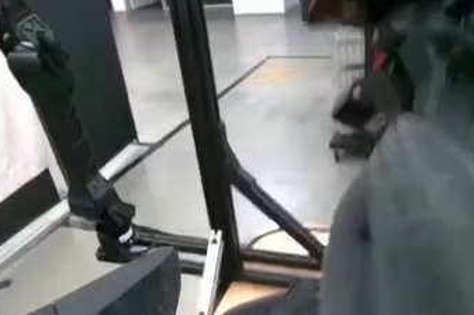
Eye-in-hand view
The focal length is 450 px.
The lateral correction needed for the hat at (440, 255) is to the right.
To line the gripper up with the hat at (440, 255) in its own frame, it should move 4.3 cm to the right and 2.2 cm down.
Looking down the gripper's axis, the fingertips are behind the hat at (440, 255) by 4.5 cm.
